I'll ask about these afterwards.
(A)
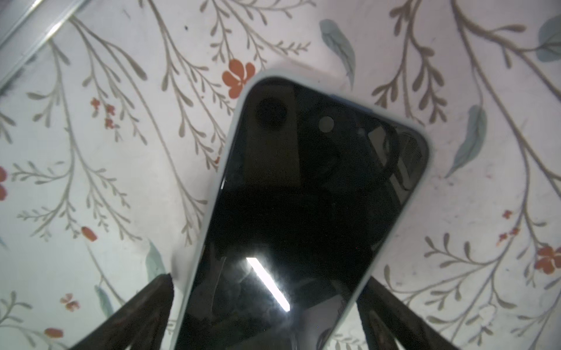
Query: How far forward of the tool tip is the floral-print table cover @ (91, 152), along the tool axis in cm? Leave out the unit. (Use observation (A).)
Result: 1.8
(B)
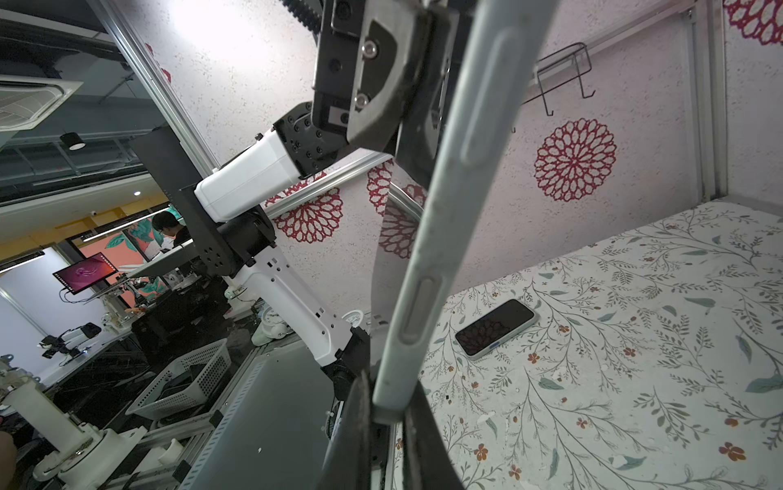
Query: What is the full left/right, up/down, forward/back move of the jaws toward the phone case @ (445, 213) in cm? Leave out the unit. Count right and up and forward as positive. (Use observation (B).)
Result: +1.0, +6.9, -1.5
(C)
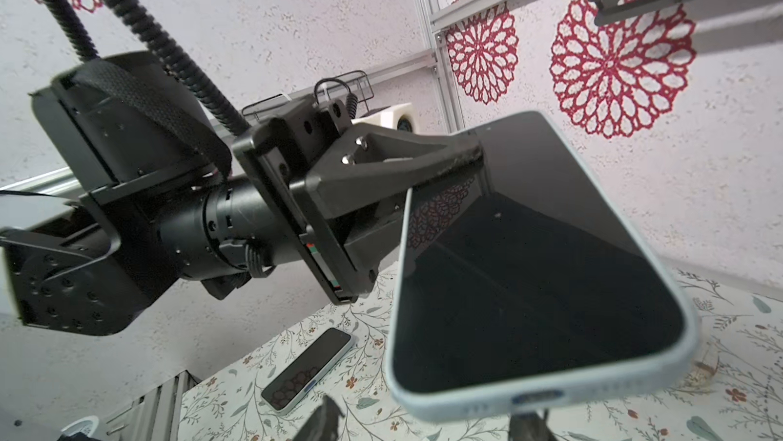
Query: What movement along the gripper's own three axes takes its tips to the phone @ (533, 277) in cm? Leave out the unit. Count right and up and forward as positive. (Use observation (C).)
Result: +2.8, +4.1, +1.1
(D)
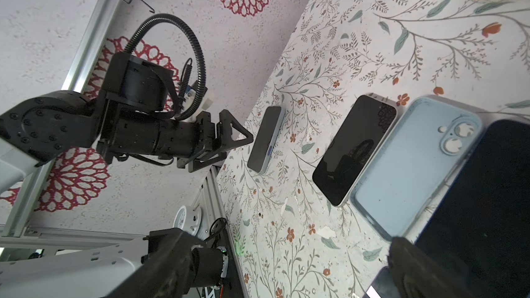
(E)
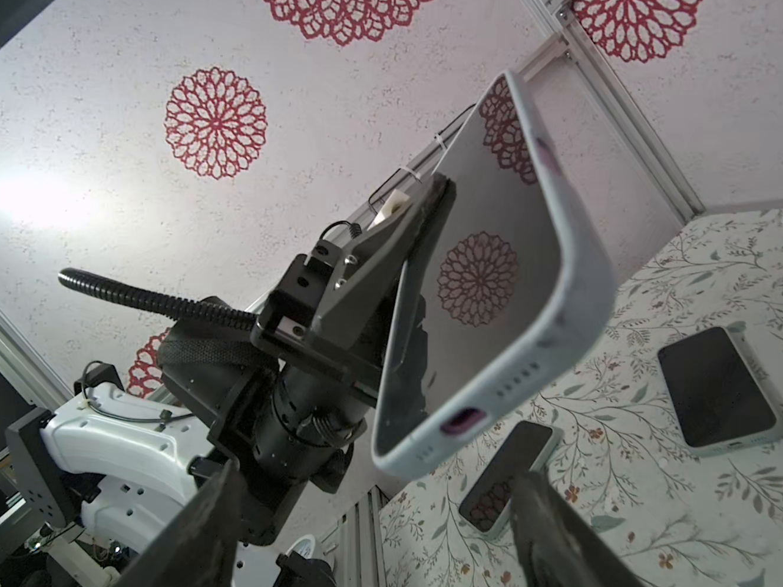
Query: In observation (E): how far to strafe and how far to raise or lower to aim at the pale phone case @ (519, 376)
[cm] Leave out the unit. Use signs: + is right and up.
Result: +2.3, +4.3
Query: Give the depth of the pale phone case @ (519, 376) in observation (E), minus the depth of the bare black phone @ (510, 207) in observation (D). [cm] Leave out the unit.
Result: -9.8
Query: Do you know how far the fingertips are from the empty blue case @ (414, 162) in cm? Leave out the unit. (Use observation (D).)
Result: 19.8
